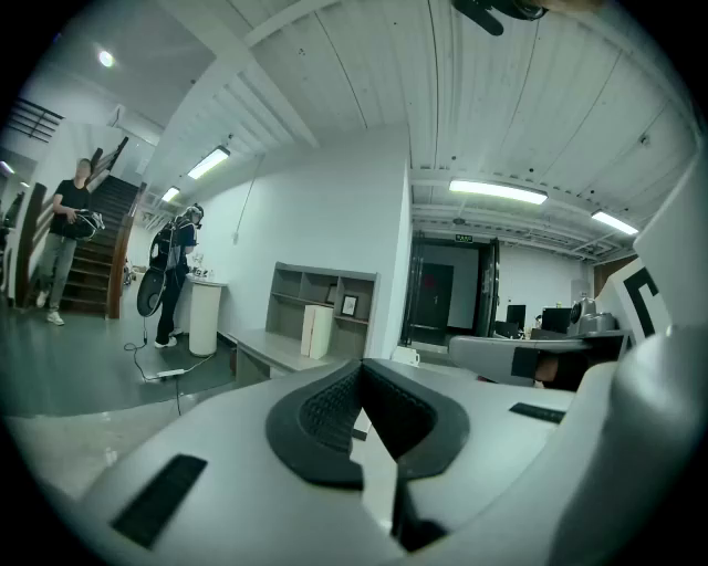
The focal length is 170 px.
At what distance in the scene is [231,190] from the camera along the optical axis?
1.845m

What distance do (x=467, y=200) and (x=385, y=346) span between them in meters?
2.442

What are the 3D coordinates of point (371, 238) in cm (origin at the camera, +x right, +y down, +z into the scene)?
(10.8, -30.8, 115.9)

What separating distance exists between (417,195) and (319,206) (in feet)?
5.663

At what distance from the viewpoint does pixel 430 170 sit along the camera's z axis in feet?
5.713

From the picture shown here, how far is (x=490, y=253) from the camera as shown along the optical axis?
9.426ft

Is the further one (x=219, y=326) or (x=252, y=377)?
(x=219, y=326)

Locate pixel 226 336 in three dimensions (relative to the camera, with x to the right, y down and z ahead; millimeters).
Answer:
(-1436, 612, 1535)

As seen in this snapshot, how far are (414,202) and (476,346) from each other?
2.860 m

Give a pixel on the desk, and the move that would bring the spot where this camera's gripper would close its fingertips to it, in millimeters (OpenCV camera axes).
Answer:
(272,352), offset (-496, 362, 772)

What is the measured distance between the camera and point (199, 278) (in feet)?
4.105

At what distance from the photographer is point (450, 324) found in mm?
3386

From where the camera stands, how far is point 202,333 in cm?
118.2

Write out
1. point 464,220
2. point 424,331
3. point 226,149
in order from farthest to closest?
point 424,331
point 464,220
point 226,149

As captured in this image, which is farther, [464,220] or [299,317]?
[464,220]

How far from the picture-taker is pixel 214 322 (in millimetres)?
1291

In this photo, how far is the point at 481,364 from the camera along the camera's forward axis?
0.325 ft

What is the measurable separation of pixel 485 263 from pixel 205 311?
465.4 cm
